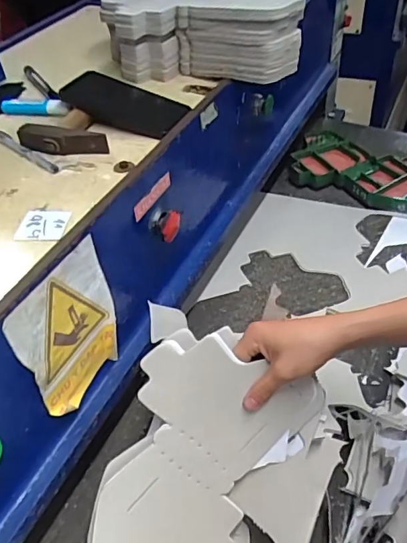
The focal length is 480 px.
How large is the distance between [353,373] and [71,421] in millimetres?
403

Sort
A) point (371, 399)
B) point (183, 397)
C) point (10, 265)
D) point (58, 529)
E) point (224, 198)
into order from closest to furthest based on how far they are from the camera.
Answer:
point (10, 265), point (183, 397), point (58, 529), point (371, 399), point (224, 198)

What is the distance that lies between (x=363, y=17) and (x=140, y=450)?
70.57 inches

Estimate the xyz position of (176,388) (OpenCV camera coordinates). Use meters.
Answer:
(-0.028, 0.124, 0.503)

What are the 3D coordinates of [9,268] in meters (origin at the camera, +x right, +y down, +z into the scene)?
(-0.180, -0.002, 0.448)

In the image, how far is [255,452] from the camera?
528 mm

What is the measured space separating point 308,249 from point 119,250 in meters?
0.403

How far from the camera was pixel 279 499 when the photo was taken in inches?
20.08

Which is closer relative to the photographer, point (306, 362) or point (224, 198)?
point (306, 362)

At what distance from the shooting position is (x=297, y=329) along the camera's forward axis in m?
0.489

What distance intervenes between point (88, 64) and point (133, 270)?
439mm

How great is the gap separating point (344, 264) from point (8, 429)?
61.6 centimetres

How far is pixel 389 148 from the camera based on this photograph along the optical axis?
1082mm

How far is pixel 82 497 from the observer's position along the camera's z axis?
23.27 inches

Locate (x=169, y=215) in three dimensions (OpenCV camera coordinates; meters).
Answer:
(-0.040, -0.066, 0.580)

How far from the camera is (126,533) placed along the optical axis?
0.498m

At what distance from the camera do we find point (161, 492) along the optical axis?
50.8 centimetres

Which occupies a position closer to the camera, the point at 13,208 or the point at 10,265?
the point at 10,265

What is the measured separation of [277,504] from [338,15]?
1090 mm

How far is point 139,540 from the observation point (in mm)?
502

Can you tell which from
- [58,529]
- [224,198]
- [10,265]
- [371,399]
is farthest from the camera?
[224,198]

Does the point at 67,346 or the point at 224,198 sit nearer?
the point at 67,346

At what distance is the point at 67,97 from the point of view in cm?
62.7
